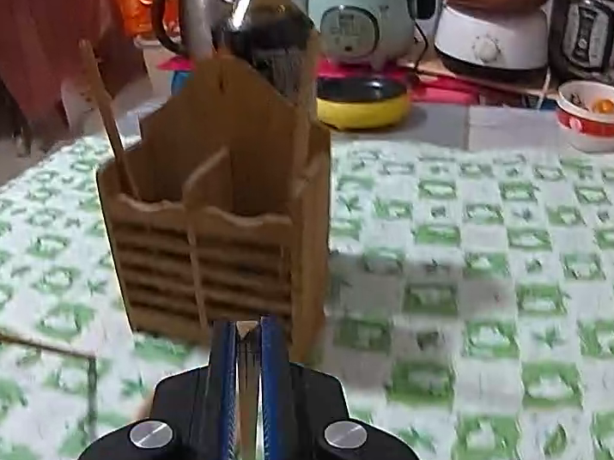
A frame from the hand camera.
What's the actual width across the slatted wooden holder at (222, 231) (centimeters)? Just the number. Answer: 15.2
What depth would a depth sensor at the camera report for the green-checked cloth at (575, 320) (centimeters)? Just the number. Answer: 34.8
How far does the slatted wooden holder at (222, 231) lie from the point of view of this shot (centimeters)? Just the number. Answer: 32.5
